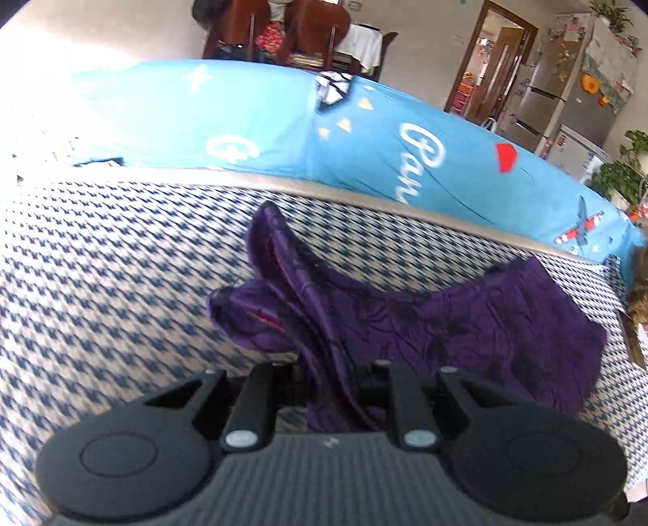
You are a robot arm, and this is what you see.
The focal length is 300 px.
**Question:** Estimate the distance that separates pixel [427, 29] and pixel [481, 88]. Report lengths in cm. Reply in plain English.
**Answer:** Roughly 120.2 centimeters in a straight line.

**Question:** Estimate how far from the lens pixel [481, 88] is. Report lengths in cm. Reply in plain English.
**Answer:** Around 342.5 centimeters.

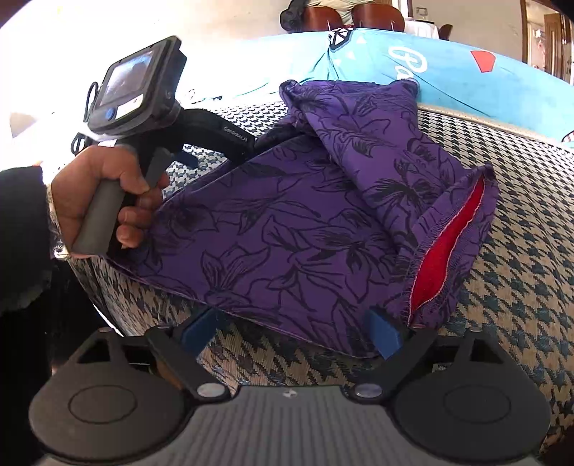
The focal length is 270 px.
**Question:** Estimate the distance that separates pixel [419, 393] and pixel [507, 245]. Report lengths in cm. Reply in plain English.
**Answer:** Roughly 19.8 centimeters in a straight line.

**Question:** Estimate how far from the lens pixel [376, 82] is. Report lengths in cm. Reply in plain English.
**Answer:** Around 46.8 centimeters.

